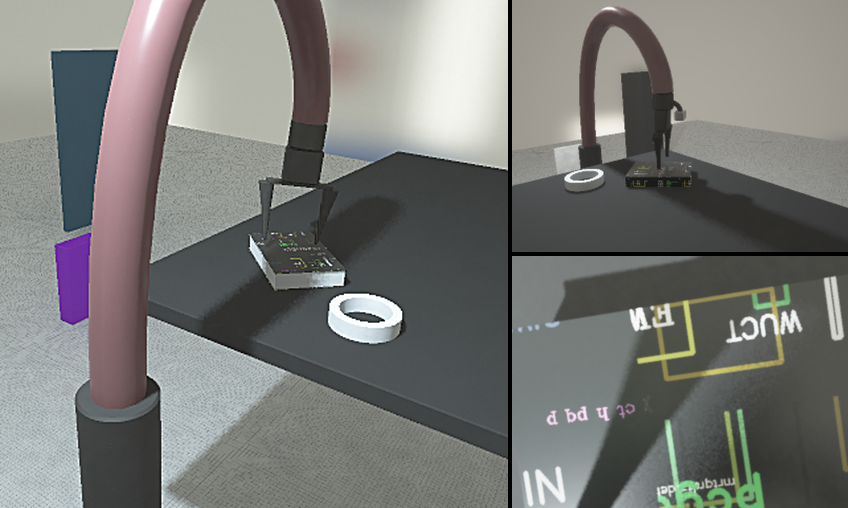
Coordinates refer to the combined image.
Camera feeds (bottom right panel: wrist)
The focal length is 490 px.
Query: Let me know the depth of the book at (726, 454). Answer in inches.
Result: about 5.6 in
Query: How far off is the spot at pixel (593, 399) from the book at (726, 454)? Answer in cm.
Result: about 4.3 cm
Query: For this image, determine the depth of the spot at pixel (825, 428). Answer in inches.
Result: about 5.5 in
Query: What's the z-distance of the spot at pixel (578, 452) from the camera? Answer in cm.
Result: about 14.8 cm
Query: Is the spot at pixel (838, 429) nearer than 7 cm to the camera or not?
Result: no
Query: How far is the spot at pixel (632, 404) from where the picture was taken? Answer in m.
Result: about 0.146 m
